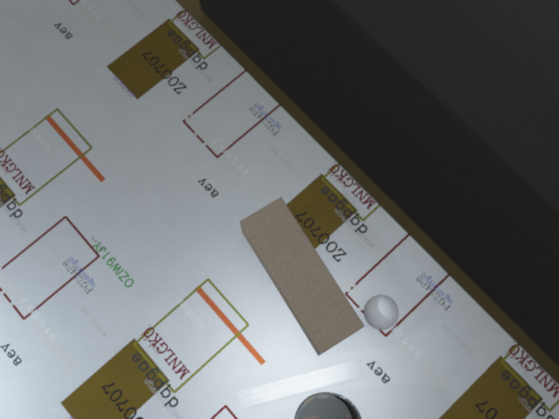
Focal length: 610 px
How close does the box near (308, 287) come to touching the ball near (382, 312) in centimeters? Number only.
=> 1.2
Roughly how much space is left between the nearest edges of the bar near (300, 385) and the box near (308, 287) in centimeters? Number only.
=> 1.6
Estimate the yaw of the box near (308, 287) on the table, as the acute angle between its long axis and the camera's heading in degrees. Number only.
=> 31
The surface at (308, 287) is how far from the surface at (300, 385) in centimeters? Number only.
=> 12.1
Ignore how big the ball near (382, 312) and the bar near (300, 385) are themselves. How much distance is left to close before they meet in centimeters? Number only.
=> 4.1
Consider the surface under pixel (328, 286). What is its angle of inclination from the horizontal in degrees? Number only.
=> 0
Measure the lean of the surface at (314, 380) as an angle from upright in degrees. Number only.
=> 90
